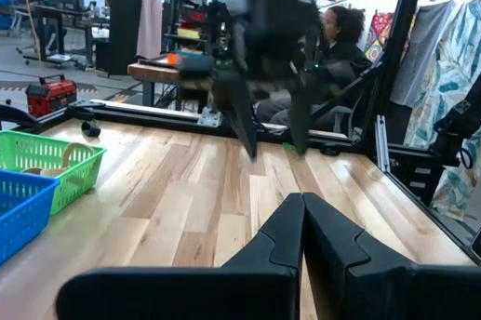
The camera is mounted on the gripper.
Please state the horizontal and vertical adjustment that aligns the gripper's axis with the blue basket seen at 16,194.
301 mm to the left, then 100 mm down
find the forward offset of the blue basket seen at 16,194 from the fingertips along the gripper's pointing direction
199 mm
